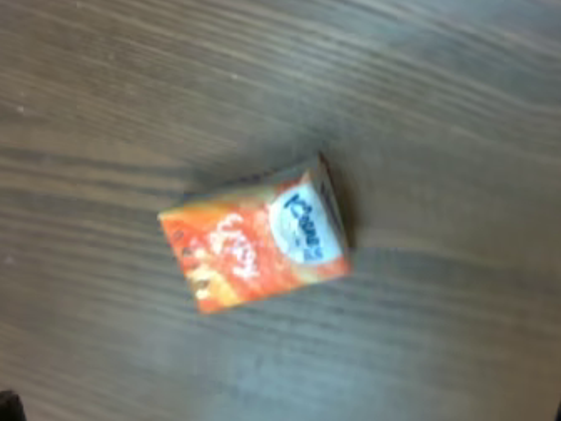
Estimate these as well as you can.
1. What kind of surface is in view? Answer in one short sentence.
It is a brownish-grey surface with a wood-grain pattern.
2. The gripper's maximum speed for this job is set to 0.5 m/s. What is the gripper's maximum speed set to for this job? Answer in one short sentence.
The maximum speed is set to 0.5 m/s.
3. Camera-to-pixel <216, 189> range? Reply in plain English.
The camera sees pixel <216, 189> at a depth of 0.262m.
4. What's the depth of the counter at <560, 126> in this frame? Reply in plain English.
The z-distance from the camera to the counter at <560, 126> is 0.228m.
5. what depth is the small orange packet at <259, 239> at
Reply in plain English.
In this image, the depth of the small orange packet at <259, 239> is roughly 0.231m.
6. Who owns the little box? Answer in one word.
Unknown
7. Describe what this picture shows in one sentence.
A small orange and red box with a white oval label lies on a dark wood-grain surface, seen from above in a slightly blurry view.
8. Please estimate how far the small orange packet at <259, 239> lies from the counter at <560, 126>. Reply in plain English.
The segment joining the small orange packet at <259, 239> and the counter at <560, 126> has a length of 0.136m.
